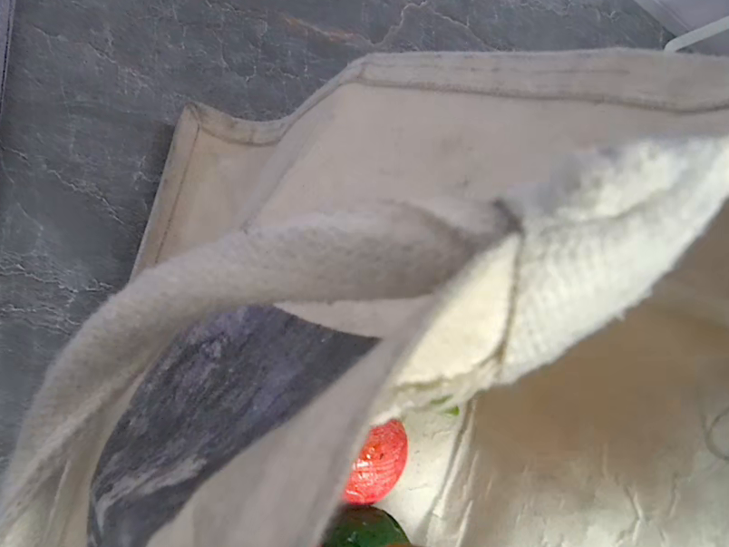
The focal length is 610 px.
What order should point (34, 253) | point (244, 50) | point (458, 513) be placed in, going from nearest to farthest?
point (34, 253) < point (458, 513) < point (244, 50)

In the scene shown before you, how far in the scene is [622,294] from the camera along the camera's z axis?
0.313 ft

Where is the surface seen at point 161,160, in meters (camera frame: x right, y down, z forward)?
(-0.115, -0.060, 0.336)

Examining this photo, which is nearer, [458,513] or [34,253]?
[34,253]

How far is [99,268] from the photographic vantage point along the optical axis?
0.305m

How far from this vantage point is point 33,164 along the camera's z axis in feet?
0.953

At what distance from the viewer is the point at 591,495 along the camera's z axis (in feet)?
0.995

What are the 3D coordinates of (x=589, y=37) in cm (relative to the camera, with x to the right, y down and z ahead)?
(17.3, -17.7, 58.8)

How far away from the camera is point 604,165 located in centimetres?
9.3

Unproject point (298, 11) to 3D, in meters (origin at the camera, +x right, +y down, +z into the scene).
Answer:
(-0.046, -0.154, 0.408)

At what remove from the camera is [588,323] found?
0.097m

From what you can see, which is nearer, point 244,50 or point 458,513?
point 458,513

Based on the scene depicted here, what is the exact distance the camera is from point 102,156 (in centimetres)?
31.4

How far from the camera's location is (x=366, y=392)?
83mm

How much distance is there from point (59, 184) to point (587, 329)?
0.918 ft

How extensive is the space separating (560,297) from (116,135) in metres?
0.289

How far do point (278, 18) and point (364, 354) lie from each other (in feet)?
1.154

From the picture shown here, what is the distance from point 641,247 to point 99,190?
0.926ft

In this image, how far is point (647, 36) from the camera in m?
0.642

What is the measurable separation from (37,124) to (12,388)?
0.421 feet

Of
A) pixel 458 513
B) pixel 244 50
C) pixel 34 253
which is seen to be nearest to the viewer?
pixel 34 253

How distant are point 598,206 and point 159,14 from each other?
0.321 m
